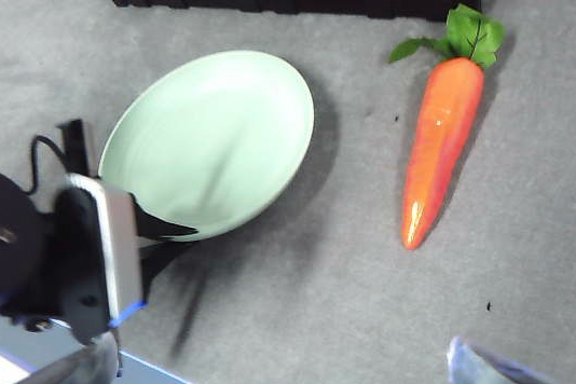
(1) What's the remaining forward stroke to the carrot at pixel <440, 151>? No need to be exact.
Solution: 23 centimetres
(2) What's the remaining forward stroke to the plate at pixel <214, 139>? No need to be exact.
Solution: 34 centimetres
(3) The plate at pixel <214, 139> — how much sideways and how much up or down to line up? No need to be exact.
Solution: 7 centimetres left / 1 centimetre up
(4) Follow the gripper's pointing line: does it get within 5 centimetres of the carrot at pixel <440, 151>? Yes or no?
Solution: No
